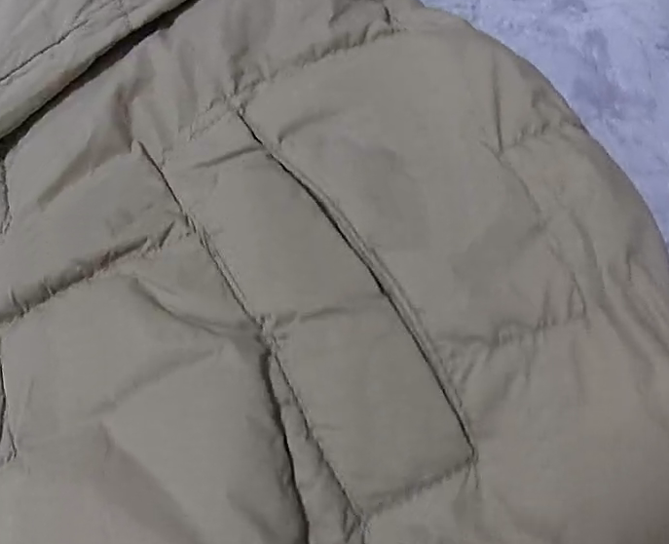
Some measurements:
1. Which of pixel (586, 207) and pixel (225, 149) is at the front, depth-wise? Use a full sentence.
Of pixel (586, 207) and pixel (225, 149), the camera is closer to pixel (586, 207).
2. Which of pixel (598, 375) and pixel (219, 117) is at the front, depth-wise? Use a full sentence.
Of pixel (598, 375) and pixel (219, 117), the camera is closer to pixel (598, 375).
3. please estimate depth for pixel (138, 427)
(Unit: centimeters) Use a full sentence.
Pixel (138, 427) lies at roughly 16.0 cm from the camera.
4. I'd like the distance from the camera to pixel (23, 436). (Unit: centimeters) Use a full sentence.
Pixel (23, 436) appears at a camera distance of 17.3 cm.
